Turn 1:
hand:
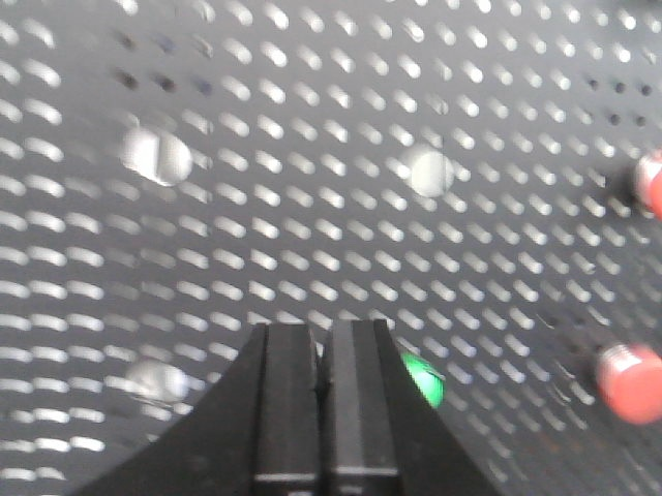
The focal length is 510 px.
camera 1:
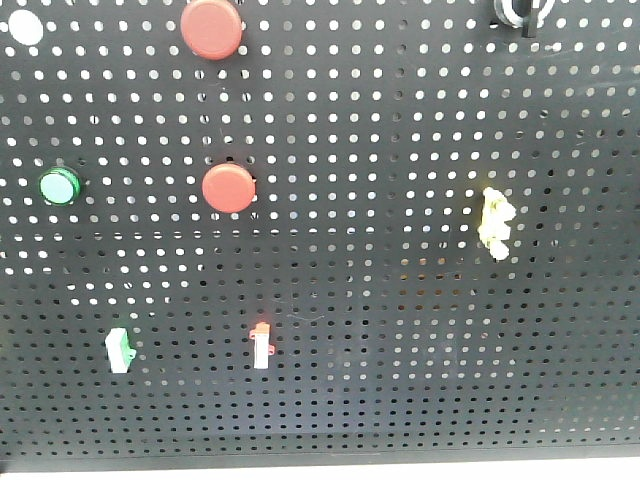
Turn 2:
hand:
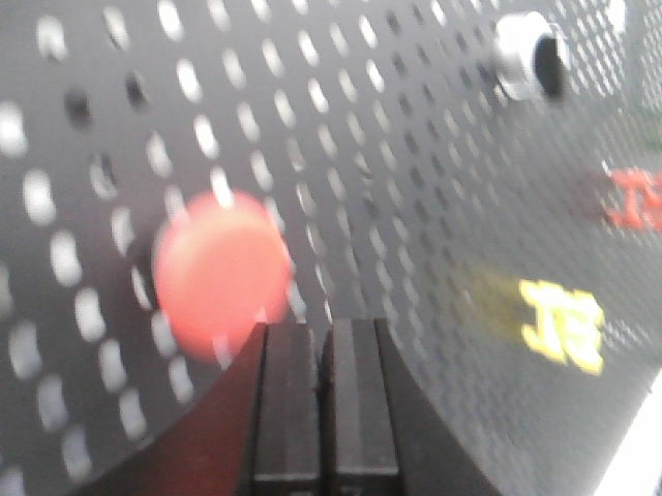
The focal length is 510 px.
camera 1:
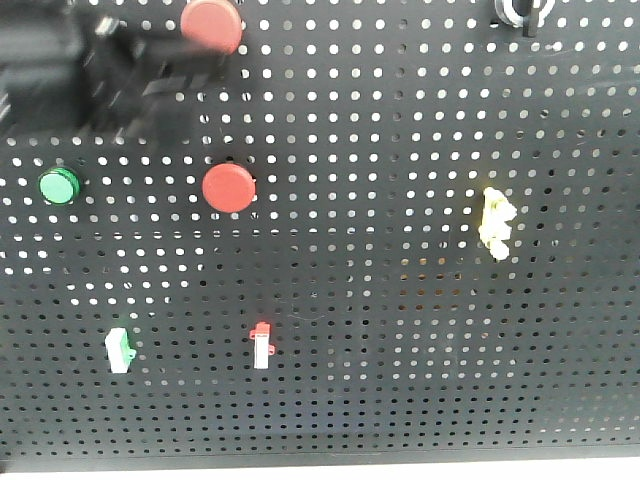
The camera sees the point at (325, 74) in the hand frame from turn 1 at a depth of 0.237 metres.
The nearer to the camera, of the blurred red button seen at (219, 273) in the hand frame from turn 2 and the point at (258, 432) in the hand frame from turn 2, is the point at (258, 432) in the hand frame from turn 2.
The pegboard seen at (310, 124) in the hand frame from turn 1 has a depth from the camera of 0.241 metres.
